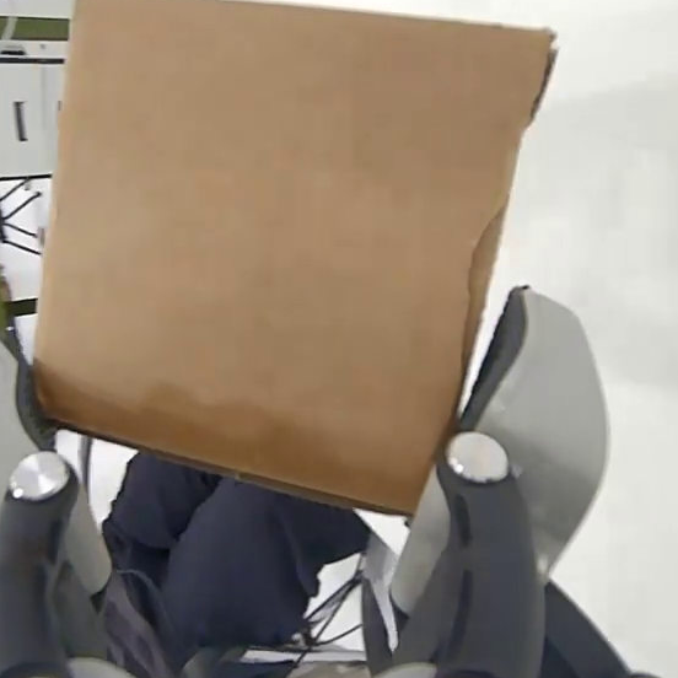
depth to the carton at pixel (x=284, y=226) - 0.102 m.
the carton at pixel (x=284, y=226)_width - 0.080 m.
